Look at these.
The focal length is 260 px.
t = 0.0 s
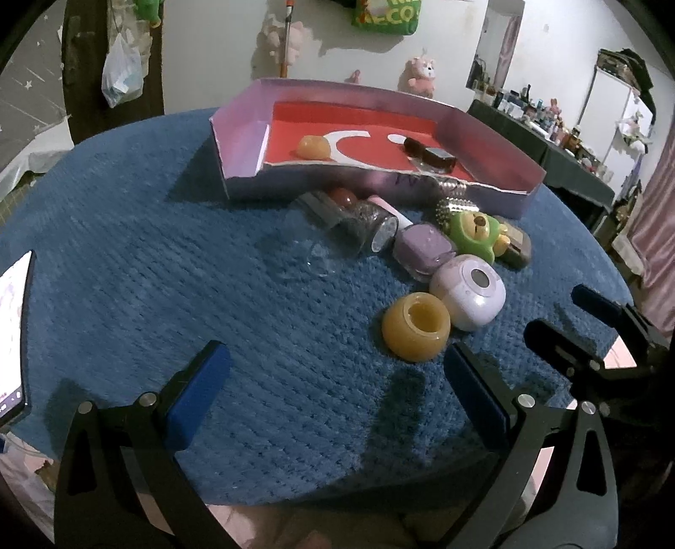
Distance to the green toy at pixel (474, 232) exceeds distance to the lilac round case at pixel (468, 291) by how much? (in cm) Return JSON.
{"estimate_cm": 3.1}
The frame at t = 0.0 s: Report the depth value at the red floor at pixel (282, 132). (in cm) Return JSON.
{"estimate_cm": 29.8}
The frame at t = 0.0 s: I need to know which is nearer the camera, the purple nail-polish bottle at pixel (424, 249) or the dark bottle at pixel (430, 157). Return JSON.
{"estimate": "purple nail-polish bottle"}
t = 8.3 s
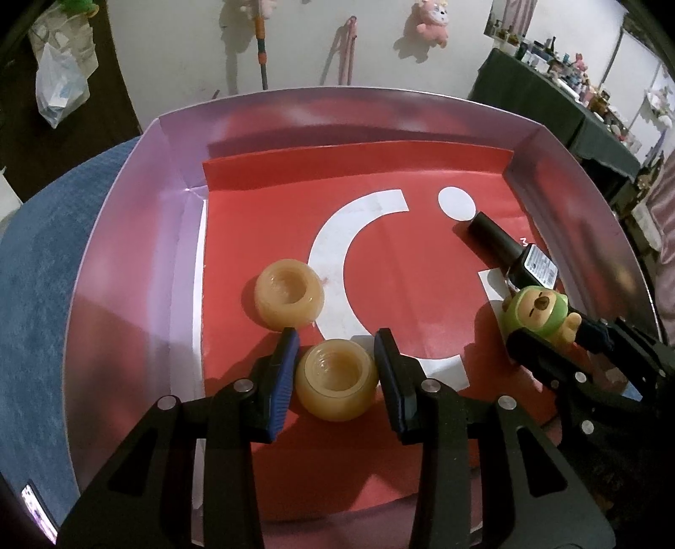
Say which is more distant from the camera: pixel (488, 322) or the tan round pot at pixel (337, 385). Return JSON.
{"estimate": "pixel (488, 322)"}
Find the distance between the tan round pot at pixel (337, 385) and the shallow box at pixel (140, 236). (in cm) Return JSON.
{"estimate_cm": 12.4}
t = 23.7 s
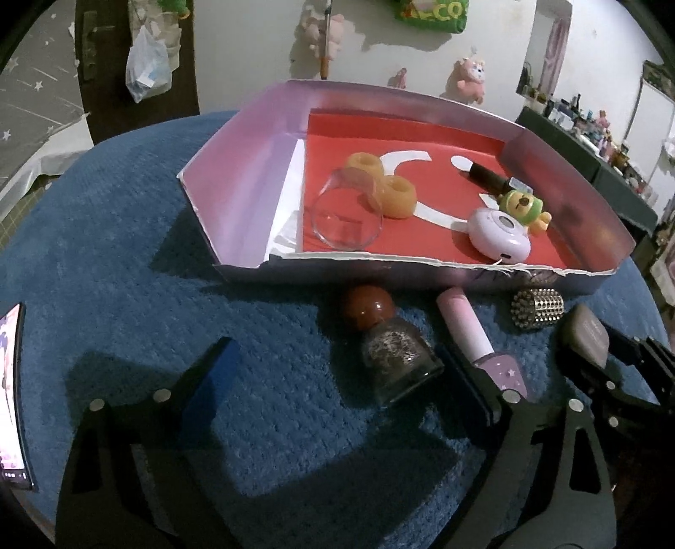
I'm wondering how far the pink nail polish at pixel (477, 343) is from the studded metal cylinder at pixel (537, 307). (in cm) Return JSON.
{"estimate_cm": 5.0}
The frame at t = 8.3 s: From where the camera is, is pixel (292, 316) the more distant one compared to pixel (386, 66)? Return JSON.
{"estimate": false}
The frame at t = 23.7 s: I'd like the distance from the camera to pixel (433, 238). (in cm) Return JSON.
{"estimate_cm": 17.2}
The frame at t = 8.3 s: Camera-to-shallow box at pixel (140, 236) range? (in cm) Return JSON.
{"estimate_cm": 10.8}
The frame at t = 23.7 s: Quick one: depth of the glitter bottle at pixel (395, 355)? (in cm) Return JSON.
{"estimate_cm": 9.7}
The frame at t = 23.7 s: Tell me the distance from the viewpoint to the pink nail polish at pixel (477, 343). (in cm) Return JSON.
{"estimate_cm": 10.8}
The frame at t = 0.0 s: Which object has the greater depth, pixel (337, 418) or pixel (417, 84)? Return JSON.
{"estimate": "pixel (417, 84)"}
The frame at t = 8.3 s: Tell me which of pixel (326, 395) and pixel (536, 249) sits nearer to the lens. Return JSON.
{"estimate": "pixel (326, 395)"}
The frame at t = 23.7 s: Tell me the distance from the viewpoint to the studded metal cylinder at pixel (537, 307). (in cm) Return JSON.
{"estimate_cm": 11.4}
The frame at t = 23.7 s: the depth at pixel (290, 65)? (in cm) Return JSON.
{"estimate_cm": 97.4}
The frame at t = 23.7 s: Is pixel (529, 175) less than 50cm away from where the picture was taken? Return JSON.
{"estimate": true}
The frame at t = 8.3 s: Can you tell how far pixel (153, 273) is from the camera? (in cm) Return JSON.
{"estimate_cm": 11.8}
